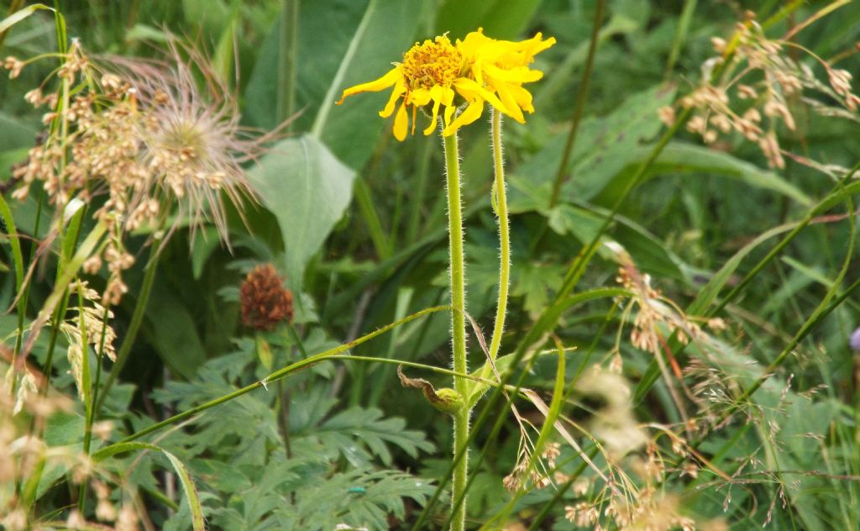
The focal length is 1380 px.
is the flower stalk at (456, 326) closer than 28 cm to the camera no
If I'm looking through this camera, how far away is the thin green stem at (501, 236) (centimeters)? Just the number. 39.2
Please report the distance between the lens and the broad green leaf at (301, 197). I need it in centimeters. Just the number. 51.6
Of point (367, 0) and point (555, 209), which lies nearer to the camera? point (555, 209)
